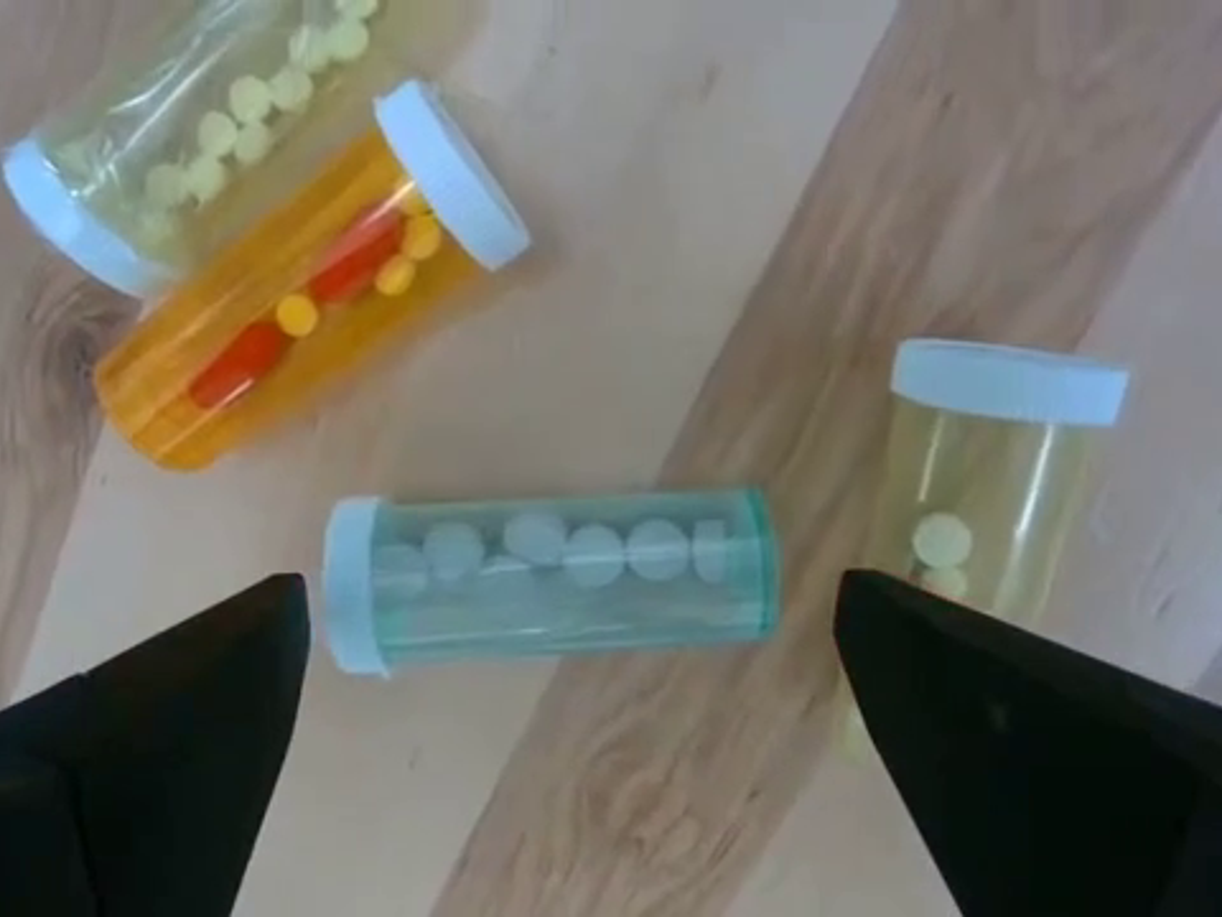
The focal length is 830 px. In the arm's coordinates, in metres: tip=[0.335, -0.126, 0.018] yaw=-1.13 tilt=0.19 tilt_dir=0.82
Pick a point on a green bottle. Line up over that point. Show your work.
Green bottle: pixel (551, 579)
Going straight down, the gripper lands at: (581, 590)
Gap right in the image ≈ -0.005 m
Gap up in the image ≈ 0.001 m
Image right, in the arm's axes = (cos(yaw), sin(yaw)) = (cos(-1.13), sin(-1.13)) = (0.427, -0.904)
Image up, in the arm's axes = (-sin(yaw), cos(yaw)) = (0.904, 0.427)
Move = gap right × image right + gap up × image up = -0.005 × (0.427, -0.904) + 0.001 × (0.904, 0.427) = (-0.001, 0.005) m
Target = tip + move = (0.335, -0.126) + (-0.001, 0.005) = (0.334, -0.121) m
Length of the move = √((-0.001)² + 0.005²) = 0.005 m
Lined up already (within 0.02 m)? 0.005 < 0.02, so yes
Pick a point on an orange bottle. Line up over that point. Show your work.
Orange bottle: pixel (309, 301)
Going straight down, the gripper lands at: (581, 590)
Gap right in the image ≈ -0.040 m
Gap up in the image ≈ 0.041 m
Image right, in the arm's axes = (cos(yaw), sin(yaw)) = (cos(-1.13), sin(-1.13)) = (0.427, -0.904)
Image up, in the arm's axes = (-sin(yaw), cos(yaw)) = (0.904, 0.427)
Move = gap right × image right + gap up × image up = -0.040 × (0.427, -0.904) + 0.041 × (0.904, 0.427) = (0.020, 0.054) m
Target = tip + move = (0.335, -0.126) + (0.020, 0.054) = (0.355, -0.072) m
Length of the move = √(0.020² + 0.054²) = 0.058 m
Lined up already (within 0.02 m)? 0.058 ≥ 0.02, so no
